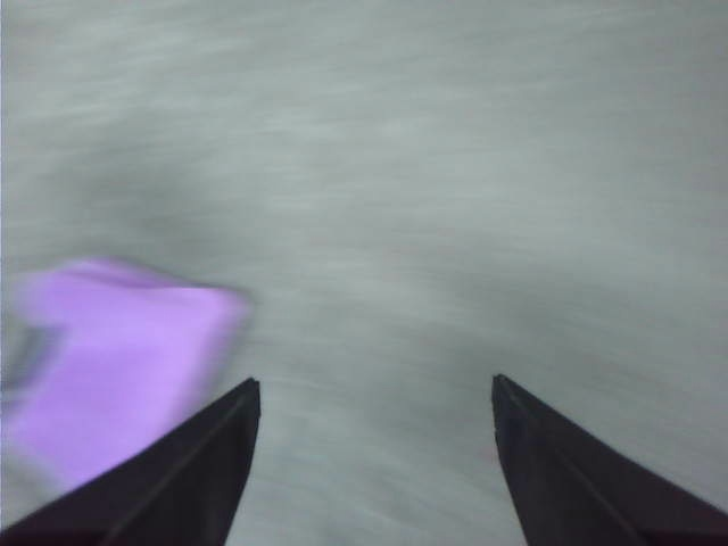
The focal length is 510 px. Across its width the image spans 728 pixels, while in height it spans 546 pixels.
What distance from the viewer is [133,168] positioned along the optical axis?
1.297ft

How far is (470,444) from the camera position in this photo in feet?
0.944

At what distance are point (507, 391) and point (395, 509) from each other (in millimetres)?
192

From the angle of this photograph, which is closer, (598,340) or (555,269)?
(598,340)

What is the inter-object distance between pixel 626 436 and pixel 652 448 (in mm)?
14

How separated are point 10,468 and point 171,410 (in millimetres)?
102

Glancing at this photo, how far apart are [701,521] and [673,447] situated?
249 mm

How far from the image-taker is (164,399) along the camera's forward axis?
305 millimetres

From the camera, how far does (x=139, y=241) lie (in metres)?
0.366

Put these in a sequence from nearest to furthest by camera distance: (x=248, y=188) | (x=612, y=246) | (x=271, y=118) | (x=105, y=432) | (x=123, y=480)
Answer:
(x=123, y=480), (x=105, y=432), (x=612, y=246), (x=248, y=188), (x=271, y=118)

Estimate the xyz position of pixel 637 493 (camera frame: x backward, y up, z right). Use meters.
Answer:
(-0.075, -0.032, 0.038)

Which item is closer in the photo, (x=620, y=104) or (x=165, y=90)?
(x=620, y=104)

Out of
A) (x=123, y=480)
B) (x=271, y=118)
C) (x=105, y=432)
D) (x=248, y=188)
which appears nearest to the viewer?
(x=123, y=480)

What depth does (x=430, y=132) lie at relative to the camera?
38.4cm

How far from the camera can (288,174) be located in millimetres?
379

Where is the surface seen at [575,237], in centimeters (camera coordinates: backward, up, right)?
(-33.6, 2.2, 13.1)

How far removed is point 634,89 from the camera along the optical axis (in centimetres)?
38.3

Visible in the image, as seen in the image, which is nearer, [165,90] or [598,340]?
[598,340]

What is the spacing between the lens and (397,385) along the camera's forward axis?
0.305 meters

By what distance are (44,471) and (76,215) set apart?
0.179 m

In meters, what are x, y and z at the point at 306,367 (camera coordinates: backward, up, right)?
(-0.315, -0.059, -0.041)

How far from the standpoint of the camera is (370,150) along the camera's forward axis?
382mm

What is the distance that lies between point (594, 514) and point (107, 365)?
0.312 meters
